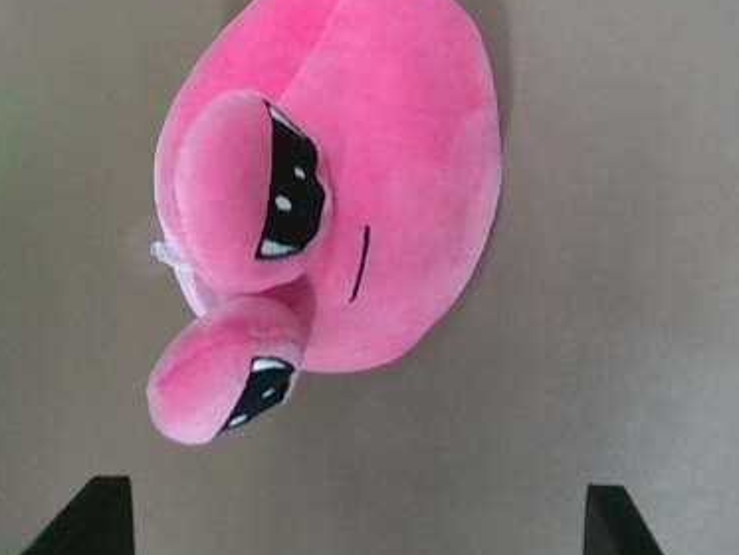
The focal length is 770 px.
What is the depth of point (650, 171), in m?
0.35
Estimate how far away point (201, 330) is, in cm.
25.5
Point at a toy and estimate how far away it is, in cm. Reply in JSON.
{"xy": [341, 193], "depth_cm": 27.0}
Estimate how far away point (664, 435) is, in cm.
38.2
